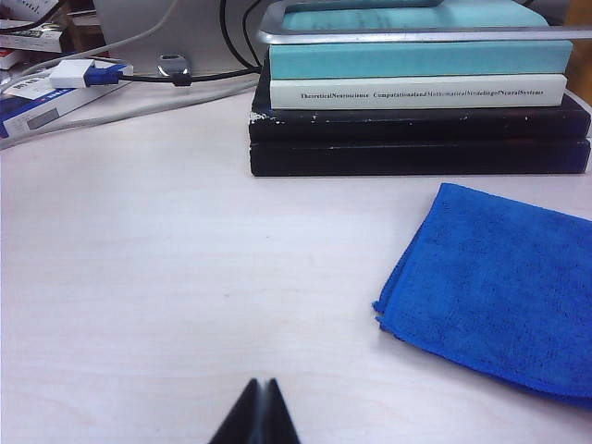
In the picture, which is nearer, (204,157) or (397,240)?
(397,240)

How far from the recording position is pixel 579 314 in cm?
23.9

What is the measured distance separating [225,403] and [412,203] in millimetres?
212

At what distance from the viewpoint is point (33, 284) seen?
0.28 m

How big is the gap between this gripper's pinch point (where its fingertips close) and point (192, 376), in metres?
0.15

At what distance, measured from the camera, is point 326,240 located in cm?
30.8

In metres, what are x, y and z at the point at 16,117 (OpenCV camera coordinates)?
(-0.307, -0.111, 0.455)

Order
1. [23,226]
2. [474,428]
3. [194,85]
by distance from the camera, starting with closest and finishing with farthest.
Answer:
[474,428]
[23,226]
[194,85]

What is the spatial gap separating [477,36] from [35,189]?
0.40 meters

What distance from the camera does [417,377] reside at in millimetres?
220

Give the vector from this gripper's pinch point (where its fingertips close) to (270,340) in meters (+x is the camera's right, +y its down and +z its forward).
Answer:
(-0.009, 0.032, 0.145)

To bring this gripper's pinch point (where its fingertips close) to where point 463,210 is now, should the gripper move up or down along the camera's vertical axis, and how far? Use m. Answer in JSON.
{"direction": "up", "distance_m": 0.045}

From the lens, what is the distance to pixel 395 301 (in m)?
0.25

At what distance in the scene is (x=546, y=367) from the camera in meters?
0.21

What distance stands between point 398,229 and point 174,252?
0.543 ft

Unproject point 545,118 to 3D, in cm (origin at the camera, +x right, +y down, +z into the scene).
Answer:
(20.2, -8.4, 35.1)

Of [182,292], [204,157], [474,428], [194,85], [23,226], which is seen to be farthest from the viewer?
[194,85]

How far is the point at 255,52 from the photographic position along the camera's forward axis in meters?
0.58

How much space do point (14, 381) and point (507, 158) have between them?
0.39 m

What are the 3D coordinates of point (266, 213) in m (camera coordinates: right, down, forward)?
(-0.028, -0.006, 0.337)

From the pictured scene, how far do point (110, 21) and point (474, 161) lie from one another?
1.642ft

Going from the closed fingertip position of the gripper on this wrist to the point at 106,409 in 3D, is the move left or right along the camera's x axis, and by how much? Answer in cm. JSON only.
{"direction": "left", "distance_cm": 8.9}

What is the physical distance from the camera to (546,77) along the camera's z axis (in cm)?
35.6

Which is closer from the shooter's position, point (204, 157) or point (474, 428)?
point (474, 428)

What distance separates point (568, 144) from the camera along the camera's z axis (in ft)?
1.16

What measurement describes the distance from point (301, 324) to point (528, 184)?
9.41 inches

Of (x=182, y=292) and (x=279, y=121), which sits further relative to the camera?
(x=279, y=121)
